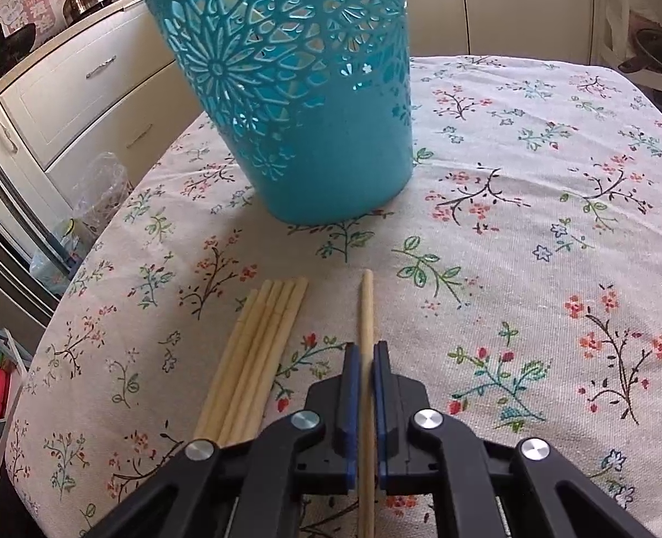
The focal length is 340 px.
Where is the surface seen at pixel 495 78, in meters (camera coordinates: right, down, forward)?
(0.148, -0.179, 0.251)

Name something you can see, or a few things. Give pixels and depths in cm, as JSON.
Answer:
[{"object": "basket", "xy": [302, 95], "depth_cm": 12.3}]

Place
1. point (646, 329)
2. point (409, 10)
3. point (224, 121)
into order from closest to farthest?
point (646, 329) → point (224, 121) → point (409, 10)

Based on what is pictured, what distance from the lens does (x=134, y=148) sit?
42.34 inches

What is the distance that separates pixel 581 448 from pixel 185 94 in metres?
1.566

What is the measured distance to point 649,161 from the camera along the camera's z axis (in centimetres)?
14.4

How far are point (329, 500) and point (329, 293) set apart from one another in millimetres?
90

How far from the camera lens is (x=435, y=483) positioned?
0.203 feet

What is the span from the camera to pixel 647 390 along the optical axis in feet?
0.261

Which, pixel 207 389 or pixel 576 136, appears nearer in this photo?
pixel 207 389

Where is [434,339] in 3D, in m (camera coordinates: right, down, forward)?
(0.040, 0.028, 0.127)

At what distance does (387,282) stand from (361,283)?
0.040 ft

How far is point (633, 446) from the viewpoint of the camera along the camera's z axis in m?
0.070

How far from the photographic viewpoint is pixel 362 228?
17.5 centimetres

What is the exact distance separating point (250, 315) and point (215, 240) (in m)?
0.070

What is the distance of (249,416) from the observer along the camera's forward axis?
4.95 inches

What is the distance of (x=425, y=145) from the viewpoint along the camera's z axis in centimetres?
20.8

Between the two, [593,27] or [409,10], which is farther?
[409,10]
